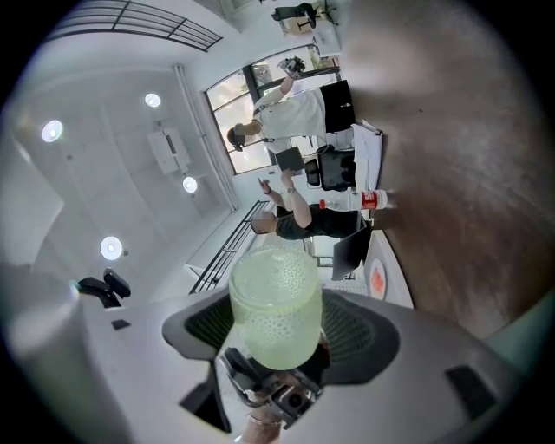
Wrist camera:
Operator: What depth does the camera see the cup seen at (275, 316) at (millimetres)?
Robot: 82 mm
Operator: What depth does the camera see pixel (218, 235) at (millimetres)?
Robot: 4072 mm
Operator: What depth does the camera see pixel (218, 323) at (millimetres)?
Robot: 78 mm
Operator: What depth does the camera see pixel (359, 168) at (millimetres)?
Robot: 550 mm
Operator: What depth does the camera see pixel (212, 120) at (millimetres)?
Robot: 3598 mm
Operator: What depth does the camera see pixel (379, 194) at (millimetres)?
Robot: 346 mm
